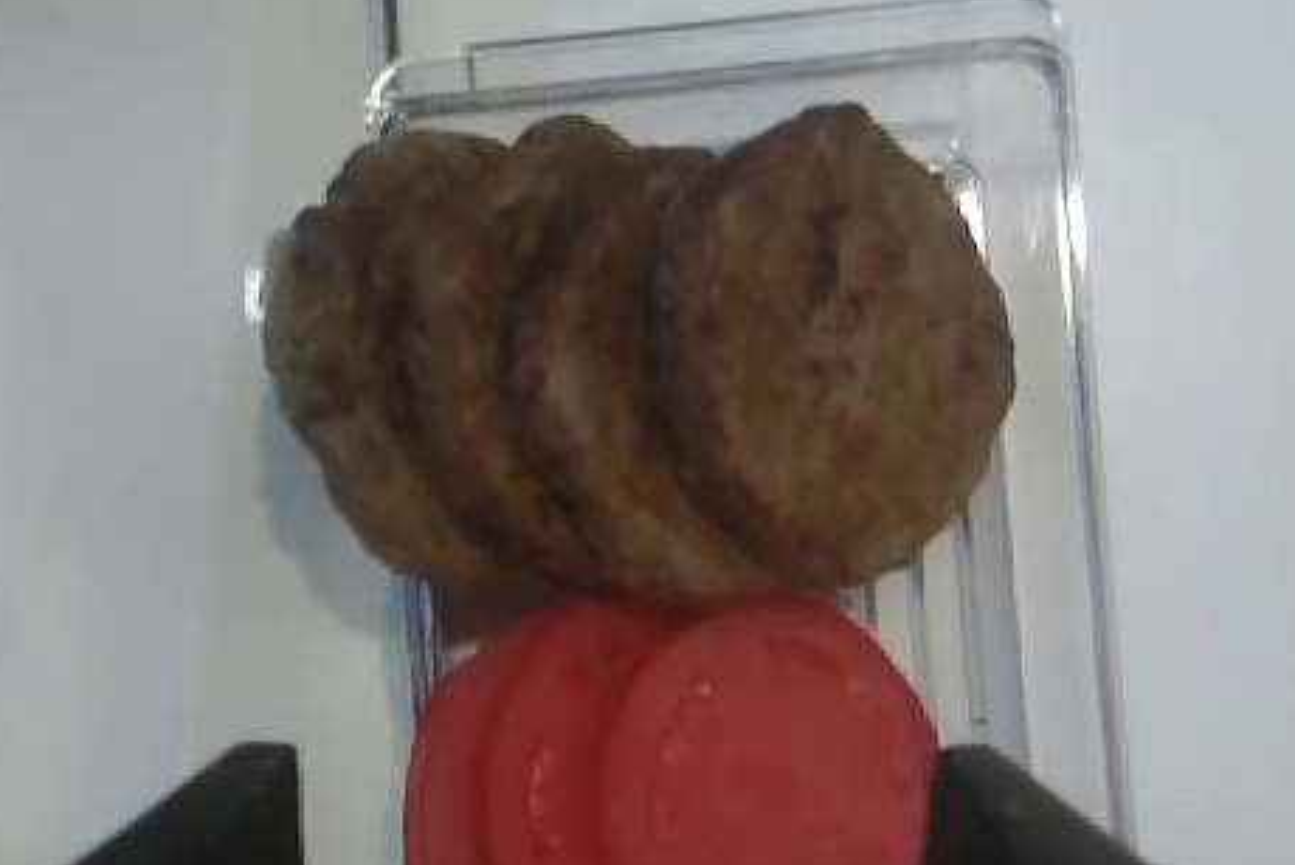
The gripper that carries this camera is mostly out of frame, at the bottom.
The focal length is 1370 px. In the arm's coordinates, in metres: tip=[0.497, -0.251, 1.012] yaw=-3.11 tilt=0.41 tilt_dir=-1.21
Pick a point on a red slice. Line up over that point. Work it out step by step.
Red slice: at (595, 643)
Going straight down, the gripper lands at: (715, 696)
Error right in the image ≈ -0.024 m
Error up in the image ≈ 0.010 m
Image right, in the arm's axes = (cos(yaw), sin(yaw)) = (cos(-3.11), sin(-3.11)) = (-1.000, -0.032)
Image up, in the arm's axes = (-sin(yaw), cos(yaw)) = (0.032, -1.000)
Move = error right × image right + error up × image up = -0.024 × (-1.000, -0.032) + 0.010 × (0.032, -1.000) = (0.024, -0.009) m
New position = tip + move = (0.497, -0.251) + (0.024, -0.009) = (0.521, -0.260) m
Length of the move = √(0.024² + (-0.009)²) = 0.026 m
Lined up already (within 0.02 m)? 0.026 ≥ 0.02, so no
